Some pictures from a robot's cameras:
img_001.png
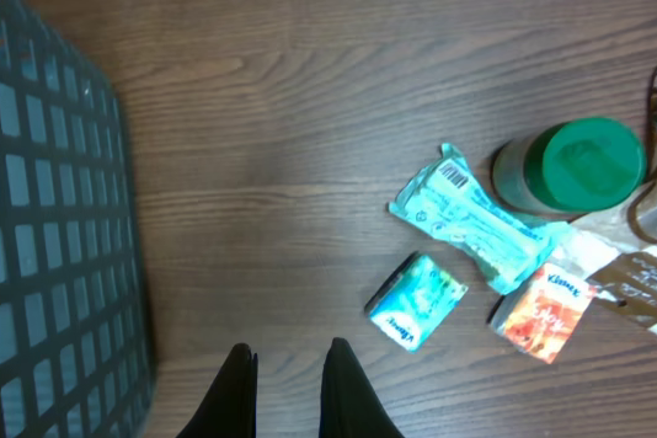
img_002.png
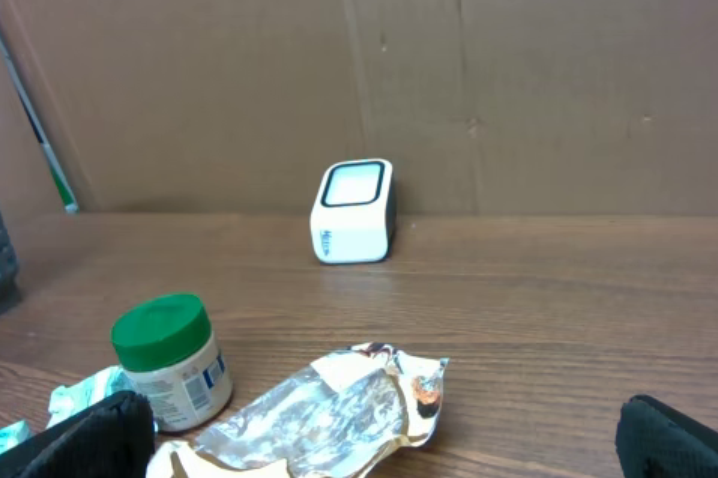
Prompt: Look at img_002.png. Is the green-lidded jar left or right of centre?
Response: Left

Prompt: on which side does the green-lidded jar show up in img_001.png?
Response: Right

